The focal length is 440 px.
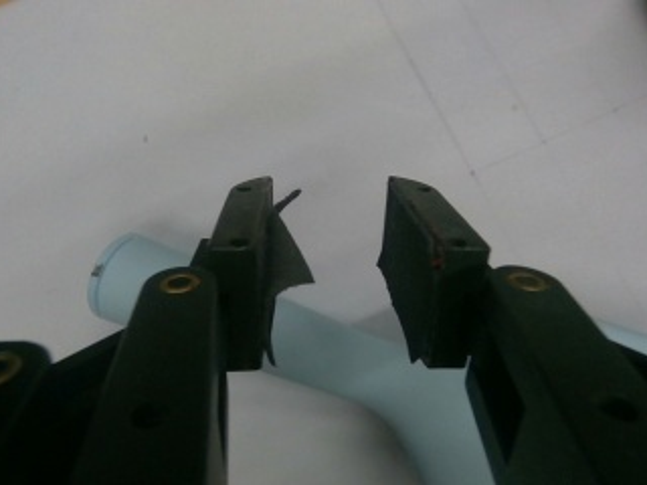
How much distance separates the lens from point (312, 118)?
17.4cm

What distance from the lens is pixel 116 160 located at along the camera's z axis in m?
0.173

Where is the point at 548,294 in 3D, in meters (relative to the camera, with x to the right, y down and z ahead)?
(0.038, 0.009, 0.075)

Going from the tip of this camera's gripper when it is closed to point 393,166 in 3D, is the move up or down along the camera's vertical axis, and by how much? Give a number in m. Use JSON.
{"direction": "up", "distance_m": 0.025}

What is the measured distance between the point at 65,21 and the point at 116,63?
0.032 meters

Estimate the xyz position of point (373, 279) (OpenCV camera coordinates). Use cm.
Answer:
(1.8, 1.4, 16.3)

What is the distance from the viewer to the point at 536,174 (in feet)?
0.552

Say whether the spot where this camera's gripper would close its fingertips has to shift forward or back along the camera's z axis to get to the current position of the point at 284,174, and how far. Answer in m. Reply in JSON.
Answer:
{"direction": "forward", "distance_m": 0.063}

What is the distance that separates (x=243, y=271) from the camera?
8.2cm

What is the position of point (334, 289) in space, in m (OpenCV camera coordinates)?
(0.004, 0.018, 0.163)

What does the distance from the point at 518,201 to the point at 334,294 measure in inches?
3.04

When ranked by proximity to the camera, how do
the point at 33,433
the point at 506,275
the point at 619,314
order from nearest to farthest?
1. the point at 33,433
2. the point at 506,275
3. the point at 619,314

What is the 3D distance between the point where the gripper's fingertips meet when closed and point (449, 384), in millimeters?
55

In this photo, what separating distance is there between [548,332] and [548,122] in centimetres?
13.3

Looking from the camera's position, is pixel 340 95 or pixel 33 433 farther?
pixel 340 95

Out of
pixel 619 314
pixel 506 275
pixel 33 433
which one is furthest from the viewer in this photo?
pixel 619 314

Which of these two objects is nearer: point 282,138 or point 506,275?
point 506,275

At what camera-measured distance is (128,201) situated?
17.0cm

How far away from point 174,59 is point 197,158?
4.5 centimetres

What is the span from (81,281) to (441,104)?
0.156 meters

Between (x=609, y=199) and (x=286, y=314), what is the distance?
0.419 ft

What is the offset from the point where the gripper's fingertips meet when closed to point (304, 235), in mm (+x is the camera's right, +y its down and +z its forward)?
(-8, 2, 58)

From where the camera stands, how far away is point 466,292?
3.20 inches

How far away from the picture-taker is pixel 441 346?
8.6cm

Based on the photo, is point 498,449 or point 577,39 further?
point 577,39

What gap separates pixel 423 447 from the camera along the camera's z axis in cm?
12.8

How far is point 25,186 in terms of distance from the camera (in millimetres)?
172
